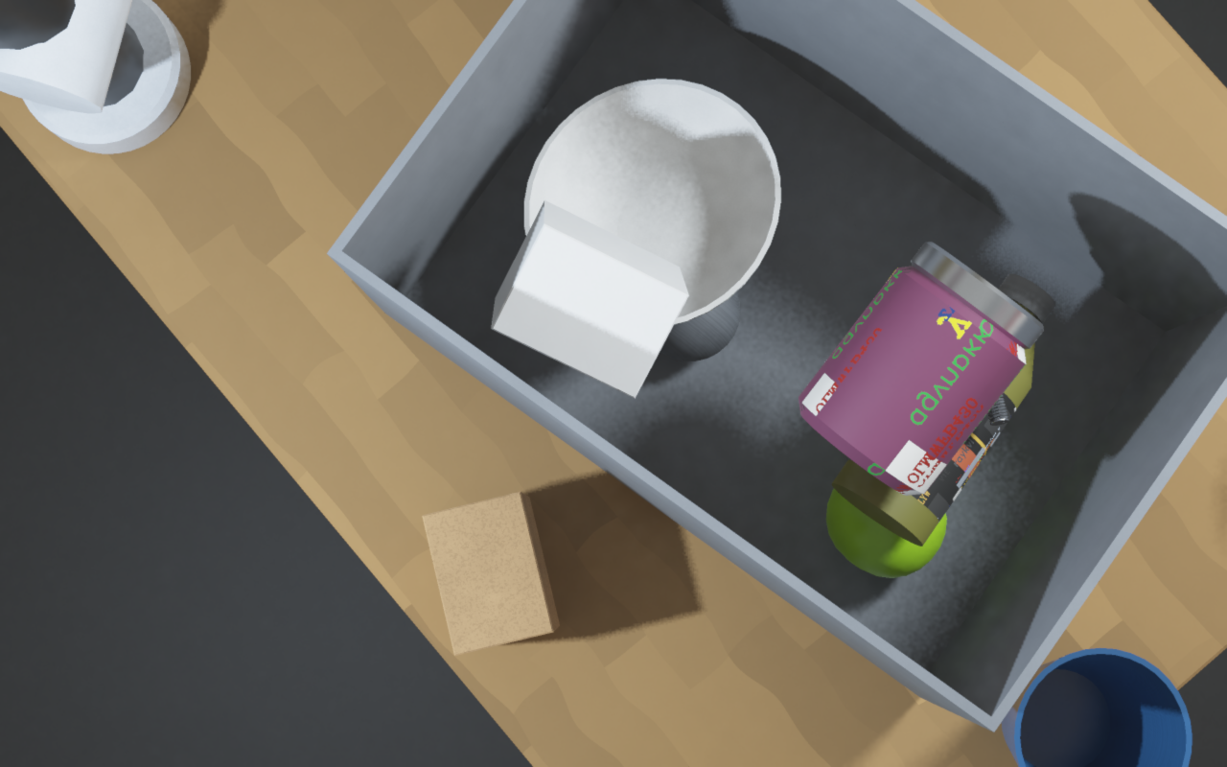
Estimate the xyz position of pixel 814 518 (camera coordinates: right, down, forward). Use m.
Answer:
(0.115, 0.077, 1.105)

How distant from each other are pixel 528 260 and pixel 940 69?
22.8 centimetres

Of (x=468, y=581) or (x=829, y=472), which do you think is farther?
(x=829, y=472)

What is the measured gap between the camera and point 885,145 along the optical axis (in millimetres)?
1125

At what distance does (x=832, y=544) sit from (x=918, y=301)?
234mm

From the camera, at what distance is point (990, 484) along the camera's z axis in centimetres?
110.6

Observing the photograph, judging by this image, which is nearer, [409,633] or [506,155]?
[506,155]

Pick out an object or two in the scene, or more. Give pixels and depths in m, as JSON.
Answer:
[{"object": "jar", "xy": [919, 370], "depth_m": 0.906}, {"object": "cup", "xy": [1099, 714], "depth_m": 1.093}]

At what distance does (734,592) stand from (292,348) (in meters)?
0.29

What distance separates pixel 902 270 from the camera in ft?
3.05

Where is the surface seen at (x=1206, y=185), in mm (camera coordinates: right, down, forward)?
(347, -116, 1124)

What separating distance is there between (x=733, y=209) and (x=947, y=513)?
0.709 feet

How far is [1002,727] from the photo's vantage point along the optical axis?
109.3cm

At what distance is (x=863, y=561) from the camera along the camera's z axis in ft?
3.46

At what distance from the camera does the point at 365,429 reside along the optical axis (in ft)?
3.65

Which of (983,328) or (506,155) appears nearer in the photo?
(983,328)

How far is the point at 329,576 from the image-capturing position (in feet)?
6.15

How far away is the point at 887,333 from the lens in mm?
916
